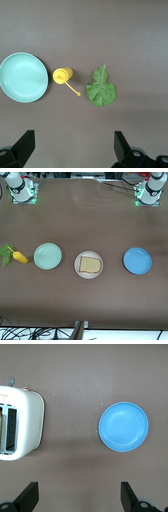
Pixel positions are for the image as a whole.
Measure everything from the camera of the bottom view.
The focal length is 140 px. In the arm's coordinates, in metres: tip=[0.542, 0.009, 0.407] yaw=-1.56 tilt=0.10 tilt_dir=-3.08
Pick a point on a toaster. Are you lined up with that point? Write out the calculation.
Toaster: pixel (26, 426)
Spot straight below the gripper: (85, 428)
Error right in the picture ≈ -0.174 m
Error up in the picture ≈ 0.034 m
Picture right, in the arm's axes = (cos(yaw), sin(yaw)) = (cos(-1.56), sin(-1.56)) = (0.011, -1.000)
Picture up, in the arm's axes = (-sin(yaw), cos(yaw)) = (1.000, 0.011)
Move = error right × picture right + error up × picture up = -0.174 × (0.011, -1.000) + 0.034 × (1.000, 0.011) = (0.032, 0.174) m
Target = tip + move = (0.542, 0.009) + (0.032, 0.174) = (0.574, 0.183) m
Length of the move = √(0.032² + 0.174²) = 0.177 m
Lined up (within 0.02 m)? 0.177 ≥ 0.02, so no
